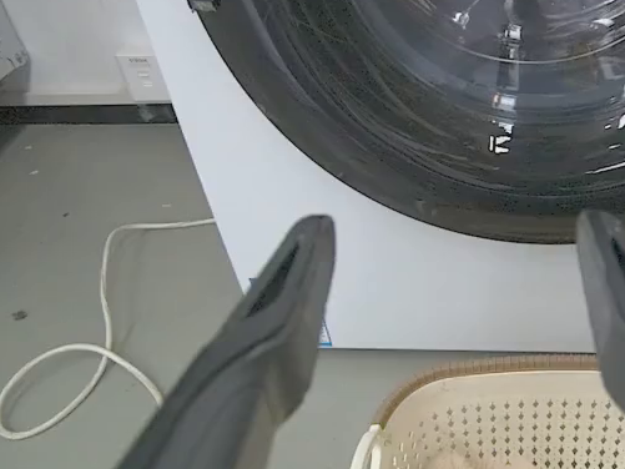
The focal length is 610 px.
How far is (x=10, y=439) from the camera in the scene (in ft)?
2.552

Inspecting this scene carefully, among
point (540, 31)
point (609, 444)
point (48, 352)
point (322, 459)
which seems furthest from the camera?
point (48, 352)

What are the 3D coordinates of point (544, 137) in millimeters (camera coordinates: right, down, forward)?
(177, -74, 446)

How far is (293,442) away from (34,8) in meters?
0.936

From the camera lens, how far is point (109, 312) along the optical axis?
89.9cm

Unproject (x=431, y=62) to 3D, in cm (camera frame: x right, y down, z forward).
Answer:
(9.2, -13.6, 47.5)

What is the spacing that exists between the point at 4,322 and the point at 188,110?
1.797 feet

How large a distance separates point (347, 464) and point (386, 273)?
19.7cm

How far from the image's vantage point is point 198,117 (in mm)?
539

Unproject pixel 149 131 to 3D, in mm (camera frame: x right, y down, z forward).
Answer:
(-304, -198, 1270)

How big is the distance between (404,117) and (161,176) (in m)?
0.743

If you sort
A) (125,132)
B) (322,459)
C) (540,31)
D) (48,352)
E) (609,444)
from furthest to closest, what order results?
(125,132)
(48,352)
(322,459)
(609,444)
(540,31)

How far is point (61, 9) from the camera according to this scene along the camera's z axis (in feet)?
3.882

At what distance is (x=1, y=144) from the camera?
4.455 feet

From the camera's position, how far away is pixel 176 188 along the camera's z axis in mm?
1095

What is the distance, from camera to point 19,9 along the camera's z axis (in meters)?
1.210

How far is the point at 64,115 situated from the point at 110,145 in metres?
0.155

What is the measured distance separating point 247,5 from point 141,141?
862mm

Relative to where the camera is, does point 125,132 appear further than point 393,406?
Yes

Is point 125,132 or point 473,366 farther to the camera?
point 125,132

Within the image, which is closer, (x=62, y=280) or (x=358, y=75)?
(x=358, y=75)

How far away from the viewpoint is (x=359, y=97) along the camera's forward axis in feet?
1.506

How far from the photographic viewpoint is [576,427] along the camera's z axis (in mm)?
518
